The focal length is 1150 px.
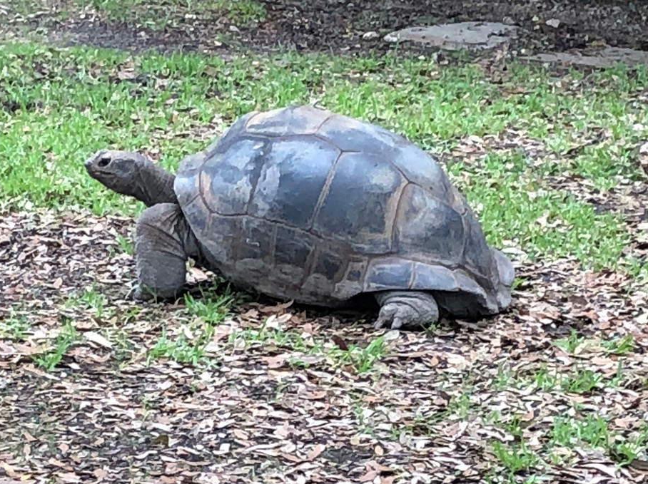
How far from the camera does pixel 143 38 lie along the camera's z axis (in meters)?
10.6

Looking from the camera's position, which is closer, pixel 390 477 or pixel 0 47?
pixel 390 477

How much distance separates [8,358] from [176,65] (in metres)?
5.34

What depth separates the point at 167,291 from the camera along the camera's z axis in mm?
5243

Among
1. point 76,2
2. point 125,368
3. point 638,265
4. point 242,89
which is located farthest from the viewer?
point 76,2

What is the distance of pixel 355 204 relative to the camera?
4.94 meters

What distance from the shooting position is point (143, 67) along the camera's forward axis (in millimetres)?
9424

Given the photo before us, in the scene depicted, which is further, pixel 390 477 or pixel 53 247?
pixel 53 247

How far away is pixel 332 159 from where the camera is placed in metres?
5.00

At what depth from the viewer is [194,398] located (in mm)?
4282

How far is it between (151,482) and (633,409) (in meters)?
1.79

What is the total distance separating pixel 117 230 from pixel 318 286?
166 cm

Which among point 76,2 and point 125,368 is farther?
point 76,2

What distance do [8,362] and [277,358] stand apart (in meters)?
1.06

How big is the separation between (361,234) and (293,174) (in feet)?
1.29

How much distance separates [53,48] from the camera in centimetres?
977

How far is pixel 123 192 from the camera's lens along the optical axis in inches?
221

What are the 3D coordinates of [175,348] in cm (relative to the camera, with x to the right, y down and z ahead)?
(-60, 43, 466)

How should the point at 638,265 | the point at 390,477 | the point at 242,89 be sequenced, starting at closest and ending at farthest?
1. the point at 390,477
2. the point at 638,265
3. the point at 242,89

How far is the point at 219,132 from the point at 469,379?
13.5ft

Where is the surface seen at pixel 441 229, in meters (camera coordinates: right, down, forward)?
(0.51, -0.05, 5.00)

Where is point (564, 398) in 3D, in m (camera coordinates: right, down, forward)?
(0.91, 0.59, 4.32)

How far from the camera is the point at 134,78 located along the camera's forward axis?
30.3ft
